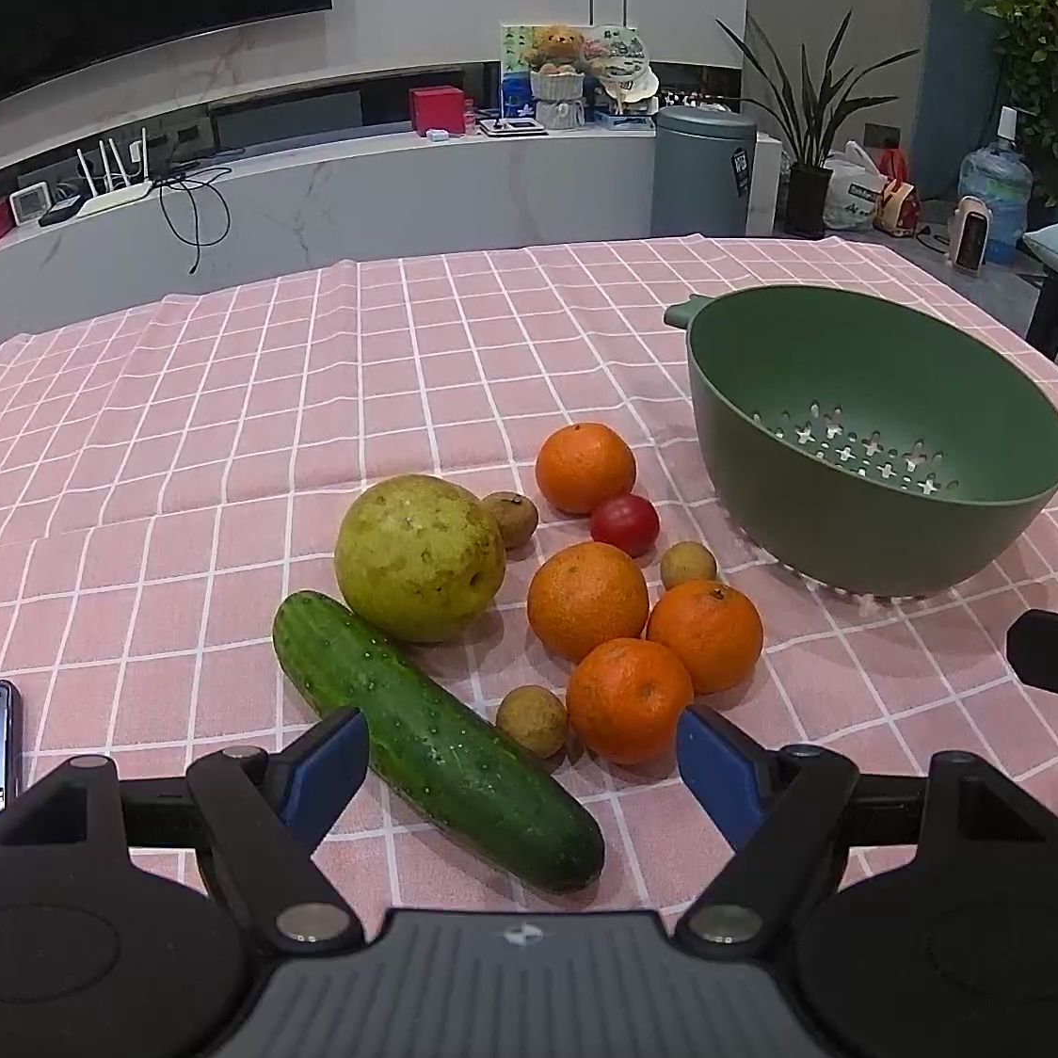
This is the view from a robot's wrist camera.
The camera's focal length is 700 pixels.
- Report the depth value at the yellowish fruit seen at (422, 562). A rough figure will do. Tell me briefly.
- It's about 24 centimeters away.
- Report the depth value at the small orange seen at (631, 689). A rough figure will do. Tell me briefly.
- It's about 22 centimeters away.
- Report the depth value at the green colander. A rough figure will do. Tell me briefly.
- It's about 38 centimeters away.
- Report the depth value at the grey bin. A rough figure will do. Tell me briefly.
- It's about 141 centimeters away.
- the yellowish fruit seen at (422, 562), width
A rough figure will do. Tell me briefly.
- 6 centimeters, roughly.
